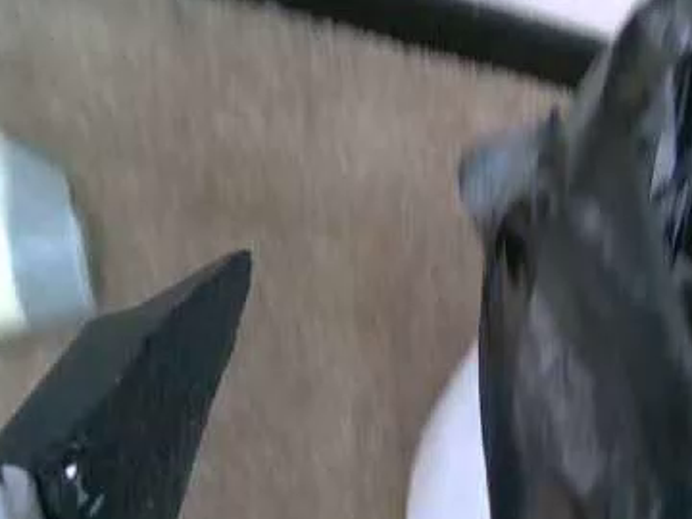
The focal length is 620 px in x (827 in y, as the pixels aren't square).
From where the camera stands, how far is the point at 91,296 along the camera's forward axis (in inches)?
15.24

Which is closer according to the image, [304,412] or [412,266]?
[304,412]

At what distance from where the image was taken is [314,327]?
429 millimetres

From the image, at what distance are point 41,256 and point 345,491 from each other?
0.646 feet

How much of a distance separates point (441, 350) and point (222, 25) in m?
0.25

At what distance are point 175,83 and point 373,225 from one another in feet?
0.53

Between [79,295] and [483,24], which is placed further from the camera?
[483,24]

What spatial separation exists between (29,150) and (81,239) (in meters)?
0.07

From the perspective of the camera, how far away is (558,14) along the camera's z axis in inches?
19.86

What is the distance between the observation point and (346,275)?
17.68 inches

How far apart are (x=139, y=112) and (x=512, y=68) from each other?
1.000 feet

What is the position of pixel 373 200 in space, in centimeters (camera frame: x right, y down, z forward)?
(2.3, -3.3, 47.6)

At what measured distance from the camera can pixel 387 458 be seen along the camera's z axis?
1.315 ft

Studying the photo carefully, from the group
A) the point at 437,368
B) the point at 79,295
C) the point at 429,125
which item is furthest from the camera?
the point at 429,125

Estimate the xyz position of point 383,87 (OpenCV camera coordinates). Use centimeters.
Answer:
(3.3, -10.5, 51.2)

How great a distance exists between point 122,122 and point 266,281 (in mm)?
129

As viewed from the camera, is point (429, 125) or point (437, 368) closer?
point (437, 368)

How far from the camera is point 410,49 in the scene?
53.0 centimetres

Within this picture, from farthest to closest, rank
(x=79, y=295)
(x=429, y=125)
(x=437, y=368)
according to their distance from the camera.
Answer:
1. (x=429, y=125)
2. (x=437, y=368)
3. (x=79, y=295)

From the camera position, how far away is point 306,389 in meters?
0.41

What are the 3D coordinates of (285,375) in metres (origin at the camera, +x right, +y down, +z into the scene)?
(-0.037, 0.056, 0.410)

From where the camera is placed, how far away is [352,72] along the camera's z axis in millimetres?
510

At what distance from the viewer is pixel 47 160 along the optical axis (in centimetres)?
43.4
